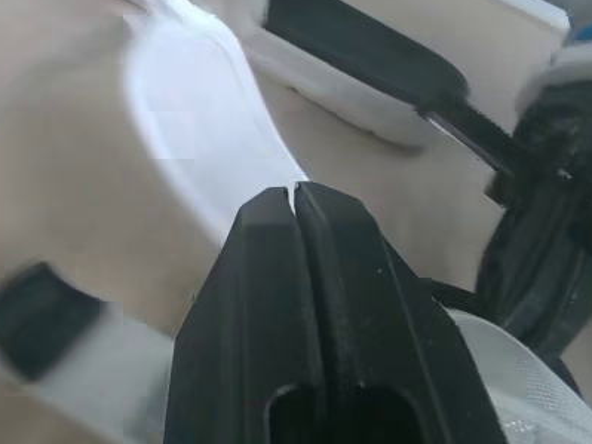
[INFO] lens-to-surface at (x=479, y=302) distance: 19.9 cm
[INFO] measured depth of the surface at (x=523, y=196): 21.0 cm
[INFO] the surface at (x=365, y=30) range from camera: 32.9 cm
